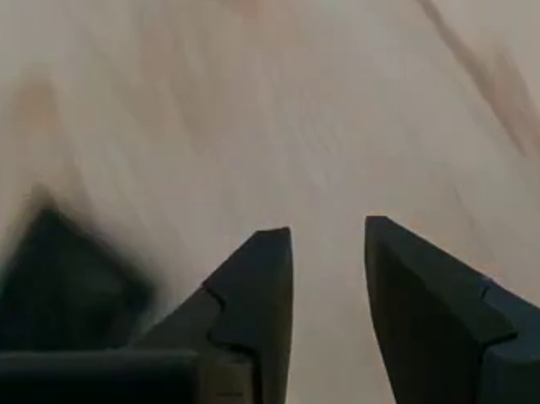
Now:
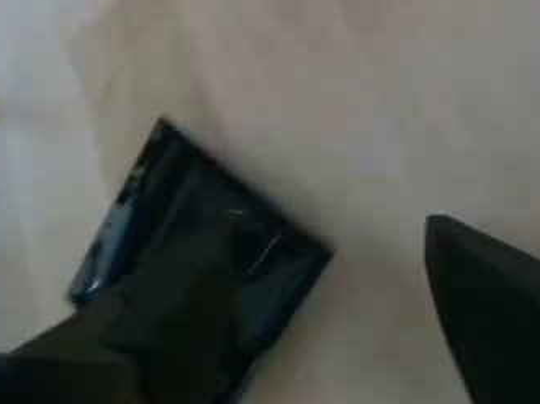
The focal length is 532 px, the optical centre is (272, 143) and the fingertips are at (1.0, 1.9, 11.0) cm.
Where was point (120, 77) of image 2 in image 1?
[8, 163]
